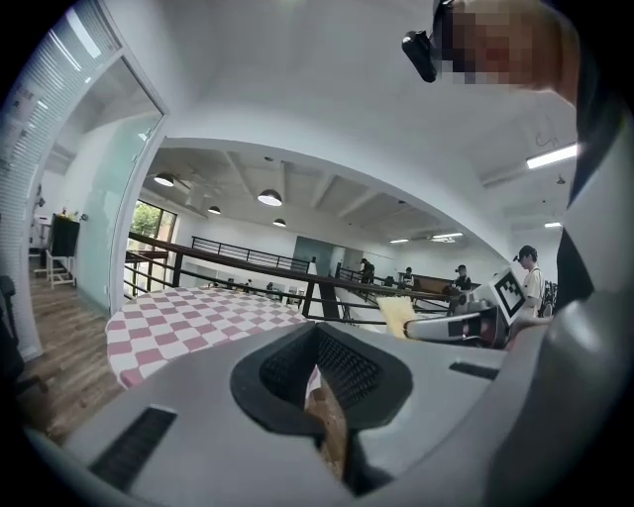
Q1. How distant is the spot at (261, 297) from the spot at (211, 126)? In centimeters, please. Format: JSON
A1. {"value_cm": 184.3}

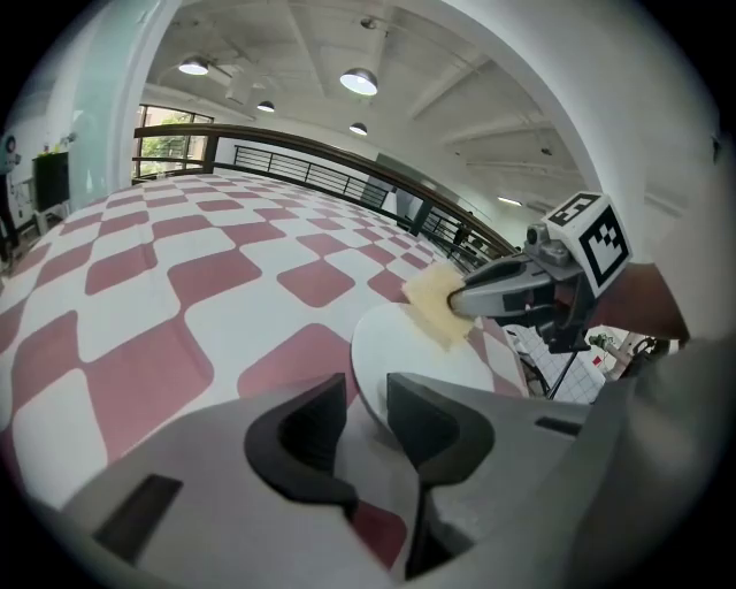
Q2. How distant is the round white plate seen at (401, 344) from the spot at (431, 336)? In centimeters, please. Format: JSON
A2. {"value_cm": 4.6}

